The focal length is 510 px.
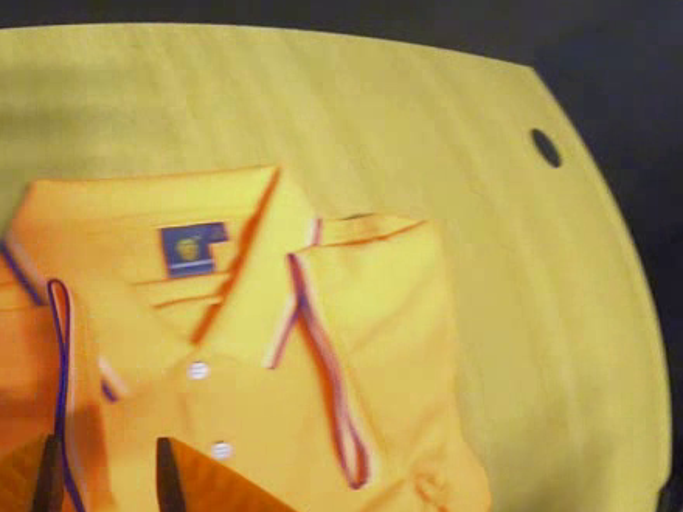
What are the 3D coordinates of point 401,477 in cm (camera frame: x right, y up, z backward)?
(4.6, -13.6, -25.7)

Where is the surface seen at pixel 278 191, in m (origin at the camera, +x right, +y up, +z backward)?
(-0.034, 0.040, -0.270)

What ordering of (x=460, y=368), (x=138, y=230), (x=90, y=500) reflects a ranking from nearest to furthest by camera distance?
(x=90, y=500), (x=138, y=230), (x=460, y=368)

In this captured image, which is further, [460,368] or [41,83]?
[460,368]

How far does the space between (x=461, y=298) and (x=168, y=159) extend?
212 millimetres

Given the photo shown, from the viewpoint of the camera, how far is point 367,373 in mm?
255

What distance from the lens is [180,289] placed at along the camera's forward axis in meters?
0.23

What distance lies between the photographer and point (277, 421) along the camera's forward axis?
23.0 cm

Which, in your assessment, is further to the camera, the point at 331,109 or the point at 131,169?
the point at 331,109

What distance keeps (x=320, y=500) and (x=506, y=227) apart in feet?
0.88

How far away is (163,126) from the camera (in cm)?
26.3

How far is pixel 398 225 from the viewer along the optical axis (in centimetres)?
31.7

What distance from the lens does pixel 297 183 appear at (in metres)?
0.29

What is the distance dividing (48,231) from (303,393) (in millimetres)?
156

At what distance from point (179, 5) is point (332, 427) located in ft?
1.01

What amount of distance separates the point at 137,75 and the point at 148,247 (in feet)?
0.43

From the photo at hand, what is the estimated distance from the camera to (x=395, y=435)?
25.7cm

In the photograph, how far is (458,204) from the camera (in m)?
0.37

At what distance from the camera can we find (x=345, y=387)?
24.7cm

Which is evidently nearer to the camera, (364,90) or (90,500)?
(90,500)

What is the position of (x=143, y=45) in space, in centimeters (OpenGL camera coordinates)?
(-11.8, 15.9, -28.1)

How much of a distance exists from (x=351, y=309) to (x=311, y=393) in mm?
53

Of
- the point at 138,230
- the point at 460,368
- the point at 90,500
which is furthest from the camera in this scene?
the point at 460,368
